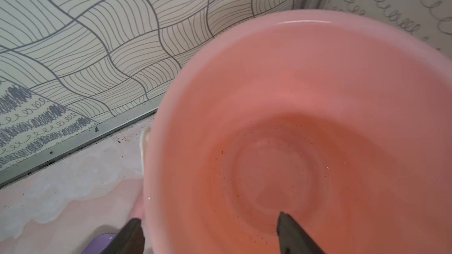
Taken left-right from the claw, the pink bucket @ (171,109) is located 29 mm to the left.
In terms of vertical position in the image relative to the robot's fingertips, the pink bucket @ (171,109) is further up.
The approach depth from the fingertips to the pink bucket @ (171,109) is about 74 mm.
